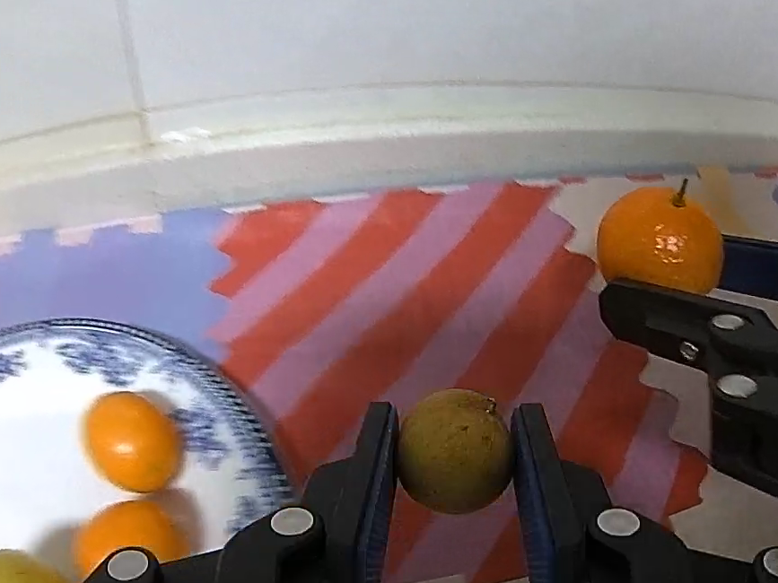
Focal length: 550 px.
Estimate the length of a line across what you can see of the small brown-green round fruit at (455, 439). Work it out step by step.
Physical span ≈ 2.7 cm
Endpoints: (455, 388), (455, 515)
Apparent span = 515 − 388 = 127 px
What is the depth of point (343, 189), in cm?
27.1
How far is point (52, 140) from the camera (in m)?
0.218
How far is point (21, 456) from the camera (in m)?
0.155
